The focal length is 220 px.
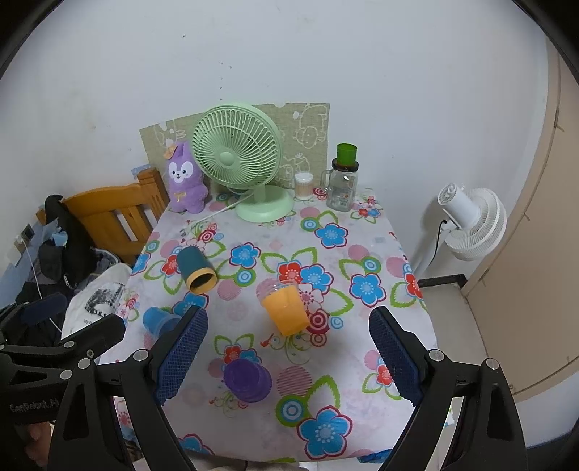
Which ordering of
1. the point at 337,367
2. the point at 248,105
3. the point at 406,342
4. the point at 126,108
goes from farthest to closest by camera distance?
the point at 126,108 → the point at 248,105 → the point at 337,367 → the point at 406,342

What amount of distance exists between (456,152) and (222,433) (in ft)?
3.439

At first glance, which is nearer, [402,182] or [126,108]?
[126,108]

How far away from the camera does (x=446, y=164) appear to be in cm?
64.0

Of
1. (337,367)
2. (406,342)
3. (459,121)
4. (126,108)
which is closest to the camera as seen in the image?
(406,342)

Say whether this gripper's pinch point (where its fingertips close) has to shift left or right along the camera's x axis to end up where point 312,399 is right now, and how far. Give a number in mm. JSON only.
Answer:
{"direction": "right", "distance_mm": 40}

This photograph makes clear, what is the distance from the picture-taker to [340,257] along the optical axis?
509 millimetres

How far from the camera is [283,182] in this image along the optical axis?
72.0 cm

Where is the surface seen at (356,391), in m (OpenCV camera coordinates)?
(0.114, 0.239, 0.302)

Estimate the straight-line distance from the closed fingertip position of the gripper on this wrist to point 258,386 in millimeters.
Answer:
207

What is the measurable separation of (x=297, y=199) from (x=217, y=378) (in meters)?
0.539

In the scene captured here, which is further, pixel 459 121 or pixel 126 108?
pixel 459 121

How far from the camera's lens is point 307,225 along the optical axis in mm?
592

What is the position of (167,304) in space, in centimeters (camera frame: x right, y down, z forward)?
(-26.8, 12.6, 43.3)

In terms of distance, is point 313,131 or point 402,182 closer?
point 313,131

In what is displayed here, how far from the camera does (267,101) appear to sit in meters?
0.526

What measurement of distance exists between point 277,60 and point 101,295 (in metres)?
0.894

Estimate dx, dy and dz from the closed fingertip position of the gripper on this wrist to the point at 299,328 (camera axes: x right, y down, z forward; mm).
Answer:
(19, 100, 233)

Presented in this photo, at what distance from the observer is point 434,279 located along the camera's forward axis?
1223mm

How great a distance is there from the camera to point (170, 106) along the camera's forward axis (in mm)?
501

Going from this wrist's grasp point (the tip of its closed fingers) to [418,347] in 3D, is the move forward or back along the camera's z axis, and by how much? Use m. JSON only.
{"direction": "back", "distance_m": 0.057}

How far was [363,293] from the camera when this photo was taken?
1.432 ft

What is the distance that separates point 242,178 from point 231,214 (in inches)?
7.58

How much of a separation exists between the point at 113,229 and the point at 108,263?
0.189m

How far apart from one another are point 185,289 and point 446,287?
1.543 metres

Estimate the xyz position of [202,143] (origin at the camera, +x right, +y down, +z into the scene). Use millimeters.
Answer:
(-182, -221, 411)

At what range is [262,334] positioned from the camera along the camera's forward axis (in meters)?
0.388
